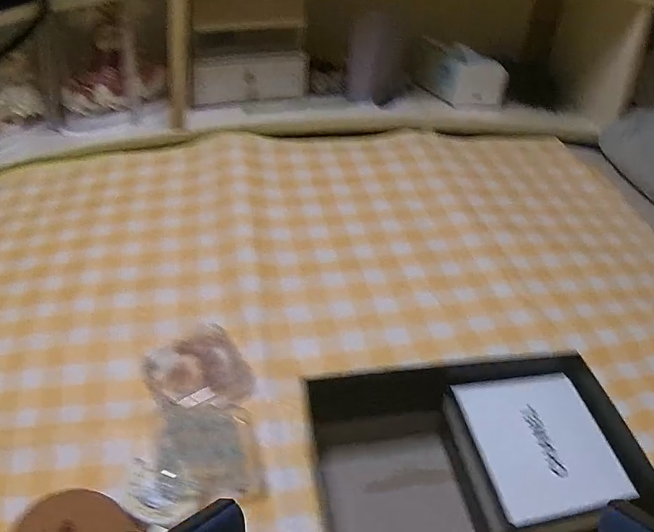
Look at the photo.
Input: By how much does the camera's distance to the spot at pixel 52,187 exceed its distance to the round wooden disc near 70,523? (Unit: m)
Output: 0.335
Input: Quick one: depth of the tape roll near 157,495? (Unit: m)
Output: 0.306
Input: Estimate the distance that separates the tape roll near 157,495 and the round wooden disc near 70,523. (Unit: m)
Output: 0.065
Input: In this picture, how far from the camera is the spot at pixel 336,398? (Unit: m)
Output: 0.341
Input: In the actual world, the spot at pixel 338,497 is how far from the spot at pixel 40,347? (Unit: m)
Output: 0.289
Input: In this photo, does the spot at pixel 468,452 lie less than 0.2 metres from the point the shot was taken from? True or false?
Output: false
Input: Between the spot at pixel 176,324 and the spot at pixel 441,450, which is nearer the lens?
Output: spot at pixel 441,450
